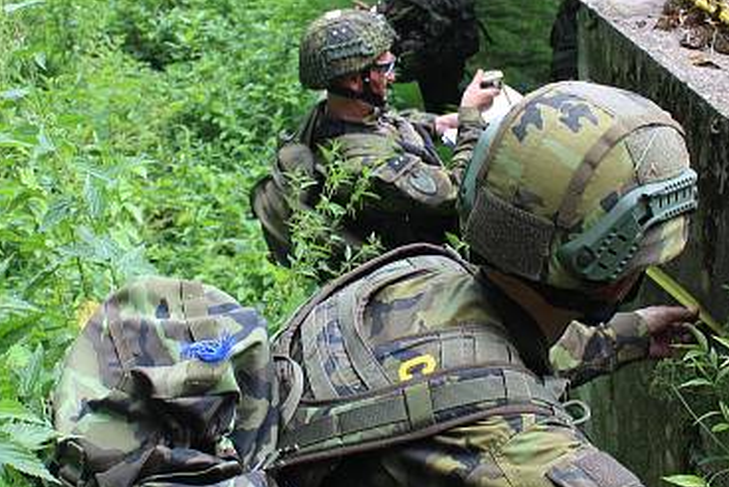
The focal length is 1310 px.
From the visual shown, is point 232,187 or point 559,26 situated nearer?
point 232,187

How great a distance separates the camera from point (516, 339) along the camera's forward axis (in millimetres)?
2474

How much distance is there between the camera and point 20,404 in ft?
7.12

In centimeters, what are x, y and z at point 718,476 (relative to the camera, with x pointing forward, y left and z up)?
(297, -79, -52)

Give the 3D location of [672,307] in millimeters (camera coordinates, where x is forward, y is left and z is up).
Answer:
(3018, -703, -146)

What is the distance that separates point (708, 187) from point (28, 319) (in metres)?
1.72

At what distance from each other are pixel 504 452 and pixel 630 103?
700 mm

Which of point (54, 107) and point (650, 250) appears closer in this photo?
point (650, 250)

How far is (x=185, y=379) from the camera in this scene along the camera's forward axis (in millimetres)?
2133

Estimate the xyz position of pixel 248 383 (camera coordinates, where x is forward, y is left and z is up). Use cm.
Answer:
(231, 20, -24)

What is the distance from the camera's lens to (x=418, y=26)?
8.10m

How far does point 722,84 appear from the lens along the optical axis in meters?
3.45

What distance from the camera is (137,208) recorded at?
17.8ft

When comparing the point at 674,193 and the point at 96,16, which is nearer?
the point at 674,193

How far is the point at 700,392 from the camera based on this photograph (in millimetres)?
3358

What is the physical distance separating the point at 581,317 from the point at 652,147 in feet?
1.18

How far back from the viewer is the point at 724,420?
3.20 metres

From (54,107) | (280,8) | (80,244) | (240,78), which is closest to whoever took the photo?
(80,244)

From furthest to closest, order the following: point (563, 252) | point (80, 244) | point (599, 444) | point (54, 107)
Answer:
point (54, 107)
point (599, 444)
point (80, 244)
point (563, 252)

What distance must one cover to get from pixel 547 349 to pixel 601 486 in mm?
393

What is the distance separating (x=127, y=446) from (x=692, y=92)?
1.93 metres

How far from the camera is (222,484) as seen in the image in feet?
6.94

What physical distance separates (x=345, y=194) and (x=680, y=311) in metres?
2.17
